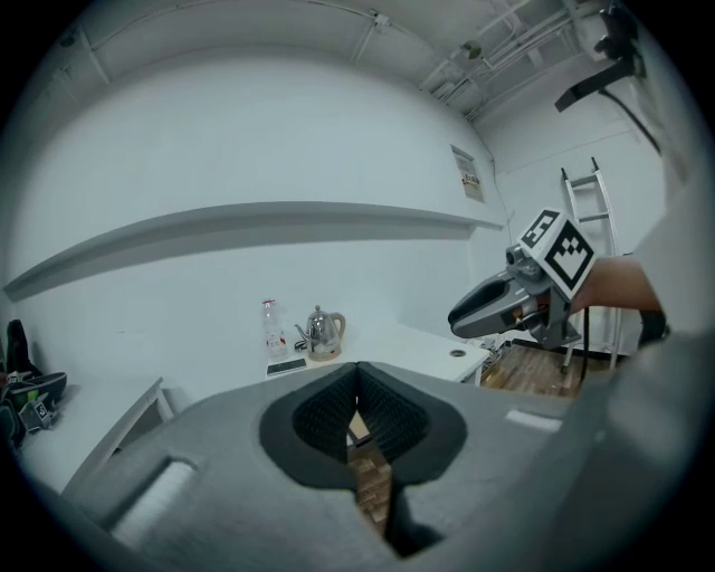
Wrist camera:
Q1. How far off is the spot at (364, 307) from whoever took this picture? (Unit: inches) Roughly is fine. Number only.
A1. 38

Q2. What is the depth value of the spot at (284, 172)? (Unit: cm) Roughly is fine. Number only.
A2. 66

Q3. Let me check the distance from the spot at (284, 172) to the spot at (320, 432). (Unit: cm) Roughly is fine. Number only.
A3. 89

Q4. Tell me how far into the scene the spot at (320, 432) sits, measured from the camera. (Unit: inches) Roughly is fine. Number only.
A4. 3

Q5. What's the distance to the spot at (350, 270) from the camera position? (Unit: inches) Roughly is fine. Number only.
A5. 37

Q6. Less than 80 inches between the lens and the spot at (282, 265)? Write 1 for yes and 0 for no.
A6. 1

